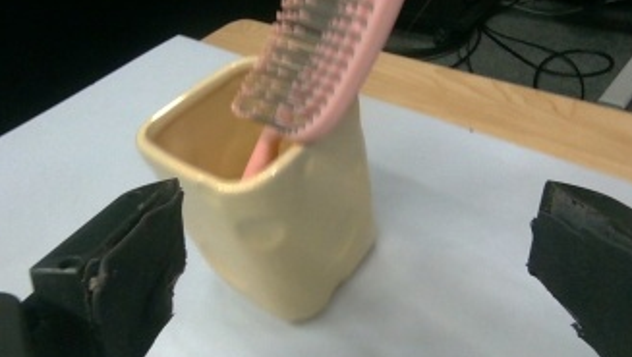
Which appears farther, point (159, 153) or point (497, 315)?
point (497, 315)

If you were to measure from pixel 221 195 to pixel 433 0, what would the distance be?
4.948ft

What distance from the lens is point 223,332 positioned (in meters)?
0.229

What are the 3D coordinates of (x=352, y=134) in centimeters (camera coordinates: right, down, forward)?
(1.6, -1.9, 18.2)

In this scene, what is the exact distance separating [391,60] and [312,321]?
301mm

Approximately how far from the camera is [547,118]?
1.091ft

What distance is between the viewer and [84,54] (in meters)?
1.110

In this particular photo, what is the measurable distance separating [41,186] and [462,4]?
144.5 centimetres

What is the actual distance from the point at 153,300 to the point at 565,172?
10.53 inches

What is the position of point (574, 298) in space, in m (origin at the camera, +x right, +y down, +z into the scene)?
(0.051, 0.023, 0.082)

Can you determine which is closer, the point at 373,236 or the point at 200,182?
the point at 200,182

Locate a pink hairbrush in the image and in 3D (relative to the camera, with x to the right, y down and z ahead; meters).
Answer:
[325, 33], at (0.003, -0.048, 0.139)

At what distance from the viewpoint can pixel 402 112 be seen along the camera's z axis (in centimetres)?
33.8

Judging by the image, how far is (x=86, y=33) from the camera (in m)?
1.087

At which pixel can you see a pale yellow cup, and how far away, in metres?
(279, 209), 0.161 metres

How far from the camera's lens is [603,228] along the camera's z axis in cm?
7.4

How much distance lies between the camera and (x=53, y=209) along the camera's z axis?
0.332m

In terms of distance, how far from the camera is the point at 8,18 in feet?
3.136

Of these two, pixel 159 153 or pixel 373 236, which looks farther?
pixel 373 236
